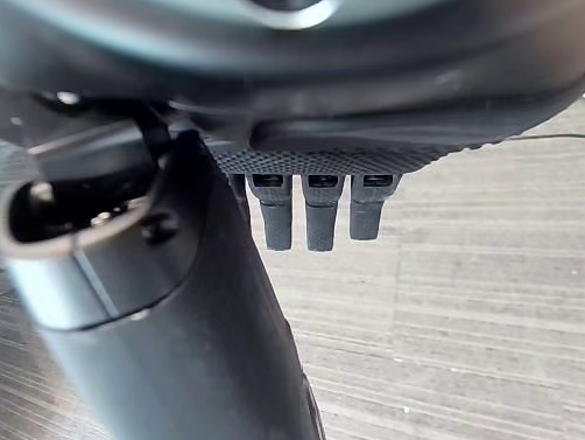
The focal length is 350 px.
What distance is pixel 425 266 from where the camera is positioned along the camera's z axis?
634 millimetres

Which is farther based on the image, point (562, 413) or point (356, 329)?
point (356, 329)

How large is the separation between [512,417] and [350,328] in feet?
0.898

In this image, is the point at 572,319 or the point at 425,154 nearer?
the point at 425,154

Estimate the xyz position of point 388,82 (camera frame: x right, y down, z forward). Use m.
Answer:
(0.016, -0.022, 0.056)

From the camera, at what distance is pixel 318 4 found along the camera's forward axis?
0.154ft

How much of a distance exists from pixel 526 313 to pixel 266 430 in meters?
0.606

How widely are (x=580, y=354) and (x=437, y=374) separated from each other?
20.4 cm

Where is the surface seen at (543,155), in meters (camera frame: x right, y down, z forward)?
(0.444, -0.113, 0.609)

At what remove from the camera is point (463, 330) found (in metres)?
0.576

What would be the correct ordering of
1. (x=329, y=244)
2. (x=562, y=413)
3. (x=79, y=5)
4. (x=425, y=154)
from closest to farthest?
(x=79, y=5)
(x=425, y=154)
(x=329, y=244)
(x=562, y=413)

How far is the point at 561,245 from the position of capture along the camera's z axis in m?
0.558

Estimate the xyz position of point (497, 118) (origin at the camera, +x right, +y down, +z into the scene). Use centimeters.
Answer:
(3.9, -1.9, 6.6)

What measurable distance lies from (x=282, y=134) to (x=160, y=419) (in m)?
0.059

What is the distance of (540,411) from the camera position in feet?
1.654

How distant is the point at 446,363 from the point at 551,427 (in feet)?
0.497

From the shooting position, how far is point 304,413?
0.097 m

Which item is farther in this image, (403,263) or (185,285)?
(403,263)

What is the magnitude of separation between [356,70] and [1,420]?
4.874 feet

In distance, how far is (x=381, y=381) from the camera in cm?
61.1

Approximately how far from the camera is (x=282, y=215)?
0.158m

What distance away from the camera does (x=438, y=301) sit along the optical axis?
1.989 feet

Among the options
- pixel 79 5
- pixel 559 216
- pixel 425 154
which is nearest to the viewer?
pixel 79 5
